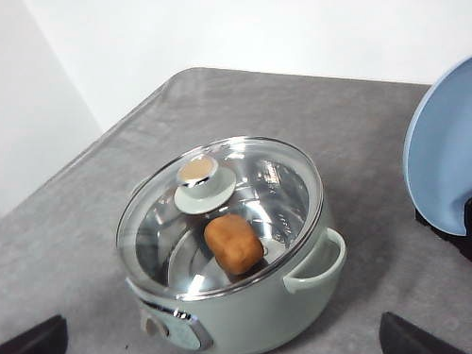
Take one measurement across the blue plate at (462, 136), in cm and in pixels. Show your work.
Actual size ≈ 18.1 cm
Edge pixels: (460, 63), (460, 234)
Apparent size = 234 - 63 = 171 px
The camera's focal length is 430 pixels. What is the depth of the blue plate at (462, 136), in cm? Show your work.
Distance from the camera = focal length × actual size / apparent size = 430 × 18.1 / 171 = 45.5 cm
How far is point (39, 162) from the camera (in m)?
1.61
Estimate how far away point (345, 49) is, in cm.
79.1
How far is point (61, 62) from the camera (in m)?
1.54
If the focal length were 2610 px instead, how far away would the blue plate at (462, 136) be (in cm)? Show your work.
Distance from the camera = focal length × actual size / apparent size = 2610 × 18.1 / 171 = 276.3 cm
